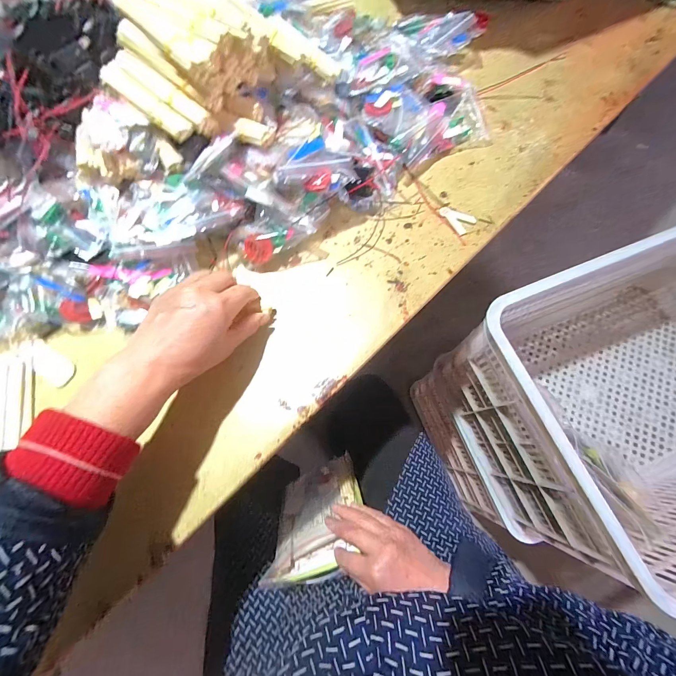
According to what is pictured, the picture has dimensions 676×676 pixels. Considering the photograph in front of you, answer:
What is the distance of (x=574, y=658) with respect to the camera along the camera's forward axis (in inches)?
7.84

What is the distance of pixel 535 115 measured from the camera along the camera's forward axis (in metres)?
0.447

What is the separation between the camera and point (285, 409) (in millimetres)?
329

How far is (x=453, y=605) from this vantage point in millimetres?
241

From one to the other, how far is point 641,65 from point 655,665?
2.389ft

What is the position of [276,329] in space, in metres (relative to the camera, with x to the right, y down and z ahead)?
(-0.071, -0.010, 0.366)

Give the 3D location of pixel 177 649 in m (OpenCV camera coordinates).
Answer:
(-0.424, 0.820, 0.835)

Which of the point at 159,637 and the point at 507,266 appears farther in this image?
the point at 507,266

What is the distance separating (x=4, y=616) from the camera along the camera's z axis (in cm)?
18.6

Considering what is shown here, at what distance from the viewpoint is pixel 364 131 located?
401mm

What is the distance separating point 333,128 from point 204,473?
0.416m

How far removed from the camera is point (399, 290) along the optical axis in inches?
14.53

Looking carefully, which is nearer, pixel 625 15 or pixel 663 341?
pixel 625 15

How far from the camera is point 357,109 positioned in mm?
400

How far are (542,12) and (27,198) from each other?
78.2cm

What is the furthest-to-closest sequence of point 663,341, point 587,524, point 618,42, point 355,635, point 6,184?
point 663,341, point 618,42, point 587,524, point 6,184, point 355,635

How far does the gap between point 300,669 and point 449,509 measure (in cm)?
31.9

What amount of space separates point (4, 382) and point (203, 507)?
26.7cm

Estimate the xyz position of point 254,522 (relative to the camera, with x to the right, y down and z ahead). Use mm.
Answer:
(-128, 284, 487)

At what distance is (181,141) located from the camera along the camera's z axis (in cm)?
32.8

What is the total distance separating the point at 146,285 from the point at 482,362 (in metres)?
0.507

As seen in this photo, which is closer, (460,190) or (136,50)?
(136,50)

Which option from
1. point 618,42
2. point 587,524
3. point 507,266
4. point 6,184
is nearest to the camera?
point 6,184
